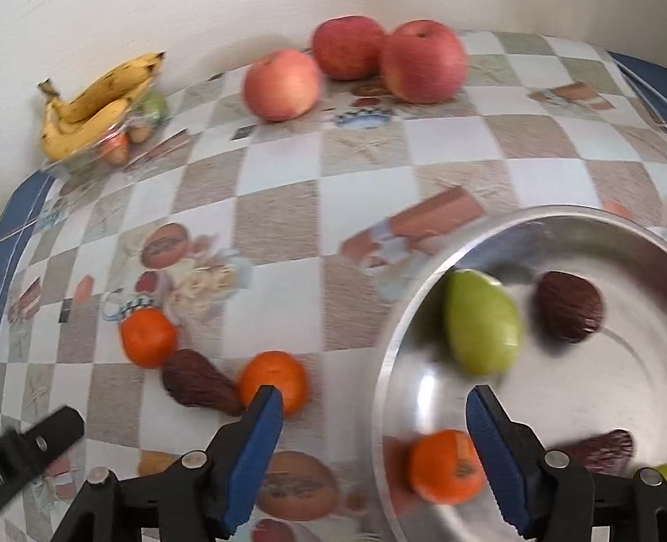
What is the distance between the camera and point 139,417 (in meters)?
0.195

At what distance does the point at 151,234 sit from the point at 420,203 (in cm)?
21.7

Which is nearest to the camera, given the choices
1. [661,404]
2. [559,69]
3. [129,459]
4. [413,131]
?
[661,404]

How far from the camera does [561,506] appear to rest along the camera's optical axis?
1.74 inches

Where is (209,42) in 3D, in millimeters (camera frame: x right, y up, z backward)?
(-167, 295, -358)

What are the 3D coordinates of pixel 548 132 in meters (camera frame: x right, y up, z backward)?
(0.165, 0.114, -0.221)

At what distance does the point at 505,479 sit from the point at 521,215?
144mm

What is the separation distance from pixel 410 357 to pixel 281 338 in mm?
79

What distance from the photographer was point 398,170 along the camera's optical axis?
0.758ft

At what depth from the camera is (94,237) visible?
0.959 feet

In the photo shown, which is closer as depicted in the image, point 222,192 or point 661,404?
point 661,404

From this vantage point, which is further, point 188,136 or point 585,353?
point 188,136

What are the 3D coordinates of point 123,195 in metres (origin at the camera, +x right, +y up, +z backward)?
(-0.220, 0.082, -0.309)

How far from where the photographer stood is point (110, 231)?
0.287 metres

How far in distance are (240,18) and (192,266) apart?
1.059 feet

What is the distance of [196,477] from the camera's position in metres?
0.069

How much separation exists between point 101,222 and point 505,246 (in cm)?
35.8

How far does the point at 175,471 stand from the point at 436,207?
0.197 metres

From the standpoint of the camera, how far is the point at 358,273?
20.6 centimetres

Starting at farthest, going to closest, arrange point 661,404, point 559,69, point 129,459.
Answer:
point 559,69 → point 129,459 → point 661,404

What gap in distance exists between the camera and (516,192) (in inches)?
7.93

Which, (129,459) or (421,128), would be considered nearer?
(129,459)

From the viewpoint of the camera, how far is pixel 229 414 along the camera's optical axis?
0.171 metres
